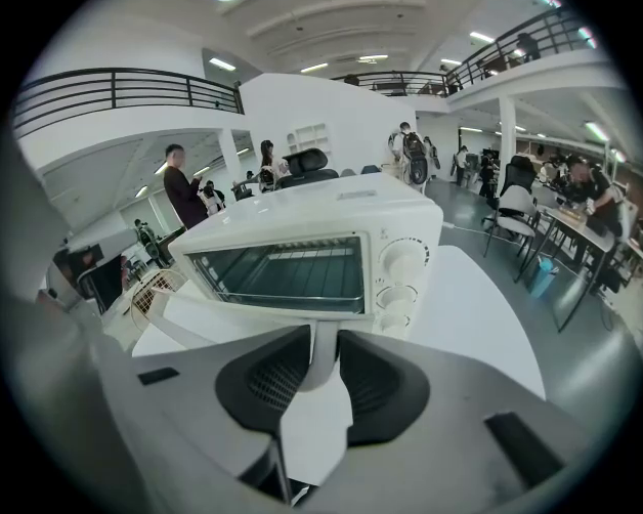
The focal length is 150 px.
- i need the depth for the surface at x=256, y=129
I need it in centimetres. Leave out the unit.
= 307.3
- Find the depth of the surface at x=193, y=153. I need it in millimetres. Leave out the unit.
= 3404
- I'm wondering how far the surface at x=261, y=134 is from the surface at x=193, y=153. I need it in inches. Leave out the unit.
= 100.3
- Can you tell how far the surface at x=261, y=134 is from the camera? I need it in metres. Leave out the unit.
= 3.125
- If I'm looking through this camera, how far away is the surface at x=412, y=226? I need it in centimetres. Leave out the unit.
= 12.9
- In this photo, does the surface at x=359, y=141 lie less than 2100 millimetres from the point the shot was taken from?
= nope
